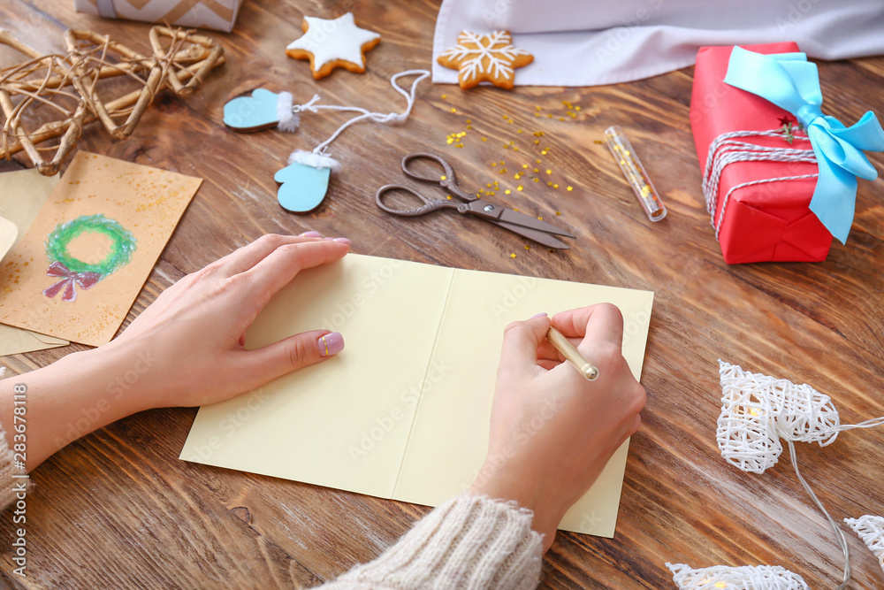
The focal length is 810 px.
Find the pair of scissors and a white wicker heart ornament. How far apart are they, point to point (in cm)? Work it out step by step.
Pair of scissors: pixel (470, 204), depth ~ 57.2 cm
White wicker heart ornament: pixel (769, 417), depth ~ 47.0 cm
Gap across the image ~ 21.7 cm
Depth gap = 57.2 - 47.0 = 10.2 cm
Straight-line distance = sqrt(gap across the image**2 + depth gap**2) = sqrt(21.7**2 + 10.2**2) = 24.0 cm
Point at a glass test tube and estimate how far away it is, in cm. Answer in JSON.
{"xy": [635, 172], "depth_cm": 58.7}
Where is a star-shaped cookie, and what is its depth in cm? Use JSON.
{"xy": [485, 58], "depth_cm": 63.8}
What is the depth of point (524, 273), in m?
0.552
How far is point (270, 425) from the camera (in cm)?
49.8
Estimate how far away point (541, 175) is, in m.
0.594
